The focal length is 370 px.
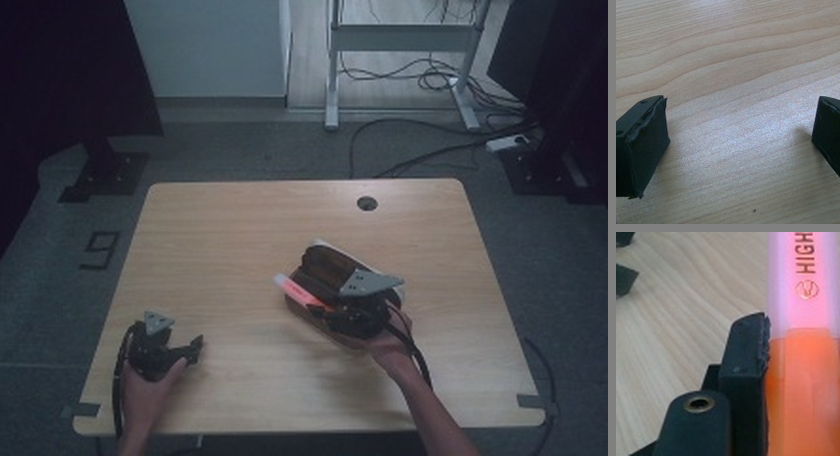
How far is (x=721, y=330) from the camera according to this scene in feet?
0.891

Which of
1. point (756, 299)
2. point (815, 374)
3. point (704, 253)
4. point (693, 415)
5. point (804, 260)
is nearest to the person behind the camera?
point (693, 415)

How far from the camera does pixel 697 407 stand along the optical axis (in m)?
0.073

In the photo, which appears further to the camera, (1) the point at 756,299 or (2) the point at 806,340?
(1) the point at 756,299

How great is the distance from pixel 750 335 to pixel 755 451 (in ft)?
0.089

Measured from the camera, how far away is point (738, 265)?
320mm

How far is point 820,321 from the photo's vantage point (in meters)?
0.100

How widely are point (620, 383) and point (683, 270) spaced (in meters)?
0.119

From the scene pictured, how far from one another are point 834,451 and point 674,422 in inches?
1.51

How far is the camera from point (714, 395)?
2.92 inches

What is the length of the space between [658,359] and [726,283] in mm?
86

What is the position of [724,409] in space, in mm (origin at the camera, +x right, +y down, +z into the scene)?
(0, 12, 70)

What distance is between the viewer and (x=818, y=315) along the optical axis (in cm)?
10.1

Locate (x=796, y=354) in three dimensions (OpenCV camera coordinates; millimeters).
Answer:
(18, 3, 94)

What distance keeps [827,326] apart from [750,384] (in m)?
0.035

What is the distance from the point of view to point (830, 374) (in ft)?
0.298

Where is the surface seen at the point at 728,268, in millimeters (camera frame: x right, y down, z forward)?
(1, -65, 319)

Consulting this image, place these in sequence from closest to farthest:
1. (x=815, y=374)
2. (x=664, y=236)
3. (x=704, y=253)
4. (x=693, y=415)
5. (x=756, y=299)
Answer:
(x=693, y=415) < (x=815, y=374) < (x=756, y=299) < (x=704, y=253) < (x=664, y=236)

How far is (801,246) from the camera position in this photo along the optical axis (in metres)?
0.123

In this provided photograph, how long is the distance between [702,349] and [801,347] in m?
0.172

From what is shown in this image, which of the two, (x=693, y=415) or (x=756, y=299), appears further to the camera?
(x=756, y=299)

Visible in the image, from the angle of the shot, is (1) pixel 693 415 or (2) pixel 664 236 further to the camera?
(2) pixel 664 236

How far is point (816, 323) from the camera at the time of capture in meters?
0.099
